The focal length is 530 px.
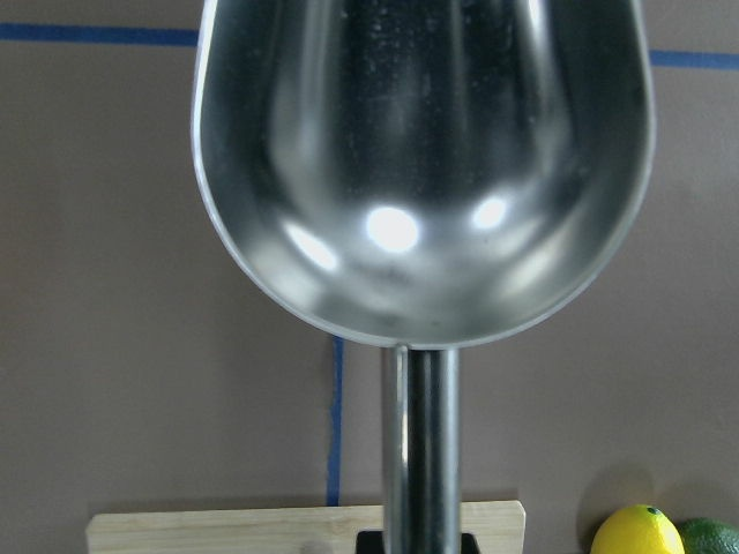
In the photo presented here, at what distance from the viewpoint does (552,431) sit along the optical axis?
0.417 m

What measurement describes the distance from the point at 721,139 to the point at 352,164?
1.166ft

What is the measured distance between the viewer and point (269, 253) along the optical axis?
115 millimetres

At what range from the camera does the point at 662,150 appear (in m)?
0.370

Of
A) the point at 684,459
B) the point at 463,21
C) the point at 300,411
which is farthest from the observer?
the point at 684,459

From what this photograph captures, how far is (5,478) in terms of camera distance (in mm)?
390

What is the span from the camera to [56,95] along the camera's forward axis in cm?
33.1

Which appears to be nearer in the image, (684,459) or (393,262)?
(393,262)

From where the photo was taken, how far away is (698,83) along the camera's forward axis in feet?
1.184

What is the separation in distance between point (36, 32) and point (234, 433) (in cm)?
29.3

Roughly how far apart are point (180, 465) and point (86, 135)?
0.242 metres

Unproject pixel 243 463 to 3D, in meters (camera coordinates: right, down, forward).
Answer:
(-0.096, 0.142, 0.402)

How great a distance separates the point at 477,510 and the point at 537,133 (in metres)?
0.367

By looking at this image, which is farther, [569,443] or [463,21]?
[569,443]

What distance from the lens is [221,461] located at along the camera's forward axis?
40.1cm

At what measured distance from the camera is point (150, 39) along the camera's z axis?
0.329 m

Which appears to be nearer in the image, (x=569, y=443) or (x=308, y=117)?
(x=308, y=117)

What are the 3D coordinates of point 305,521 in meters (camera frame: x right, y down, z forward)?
(-0.049, 0.185, 0.401)

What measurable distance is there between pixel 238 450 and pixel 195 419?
4.0 cm

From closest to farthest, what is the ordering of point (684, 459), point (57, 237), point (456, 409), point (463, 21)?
point (456, 409)
point (463, 21)
point (57, 237)
point (684, 459)

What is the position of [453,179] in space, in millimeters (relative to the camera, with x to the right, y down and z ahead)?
(20, -23, 127)

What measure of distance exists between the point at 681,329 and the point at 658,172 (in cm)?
12.3

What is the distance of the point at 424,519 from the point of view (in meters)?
0.094
